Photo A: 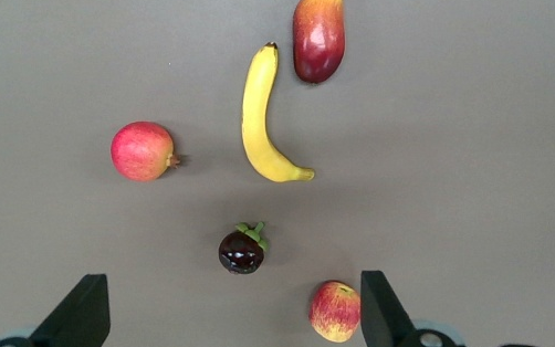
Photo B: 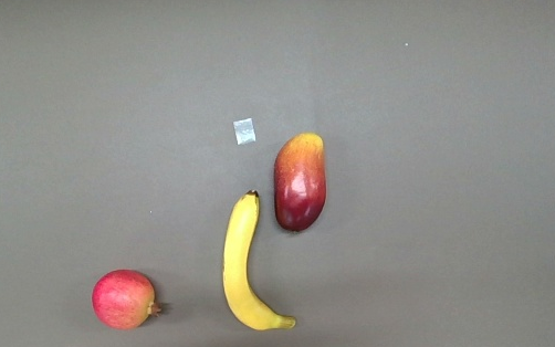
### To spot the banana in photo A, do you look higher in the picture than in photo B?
Yes.

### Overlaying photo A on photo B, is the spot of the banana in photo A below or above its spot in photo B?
Above.

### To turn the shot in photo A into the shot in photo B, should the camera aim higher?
Yes.

